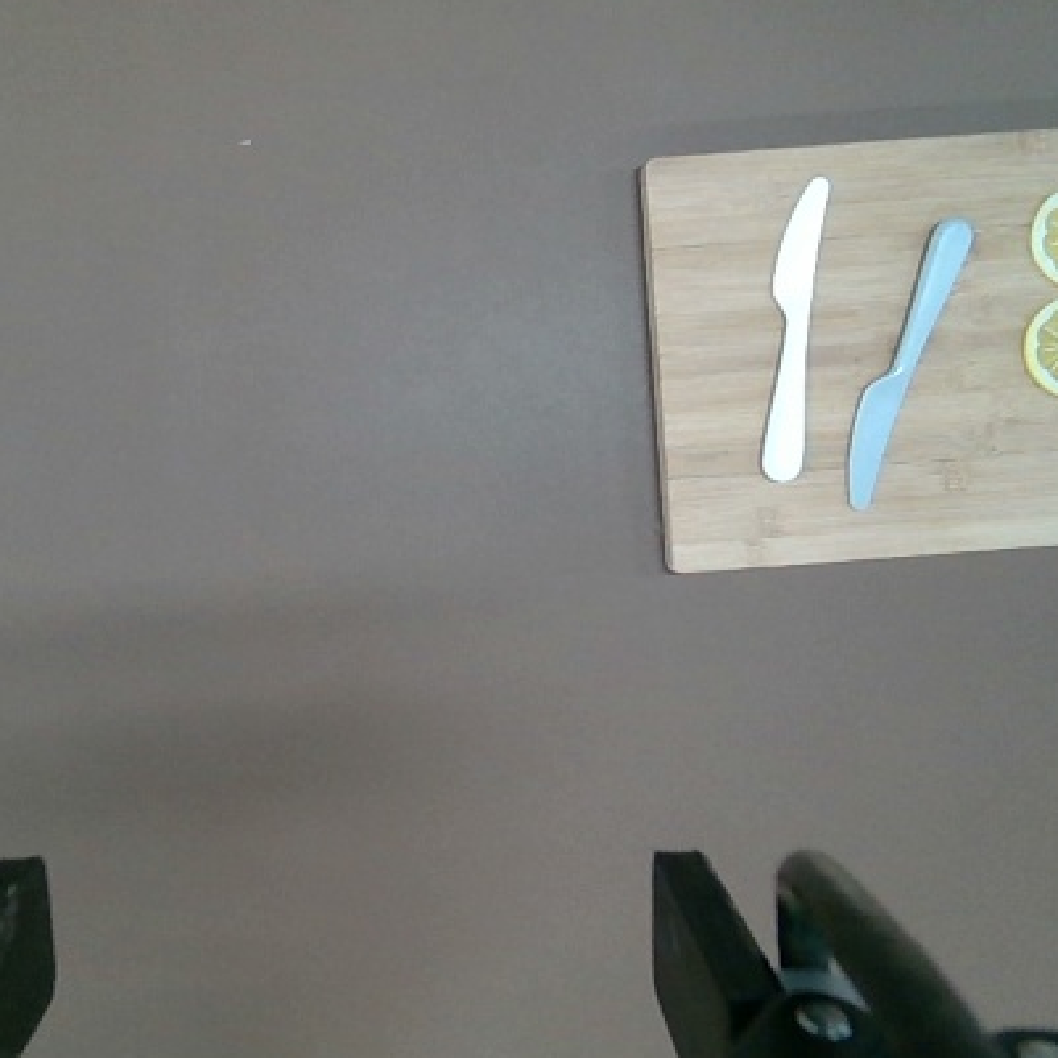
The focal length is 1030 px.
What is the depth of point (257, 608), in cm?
60.6
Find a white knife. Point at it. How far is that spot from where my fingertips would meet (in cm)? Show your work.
Where the fingertips would meet: at (350, 869), depth: about 16.4 cm
White knife: at (800, 241), depth: about 57.9 cm
Forward = object depth - fingertip depth = 57.9 - 16.4 = 41.5 cm
Right of the fingertips: about 22.9 cm
Down from the fingertips: about -20.6 cm
Total distance = sqrt(forward^2 + right^2 + down^2) = sqrt(41.5^2 + 22.9^2 + (-20.6)^2) = 51.7 cm
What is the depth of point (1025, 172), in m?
0.580
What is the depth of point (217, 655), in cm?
60.7
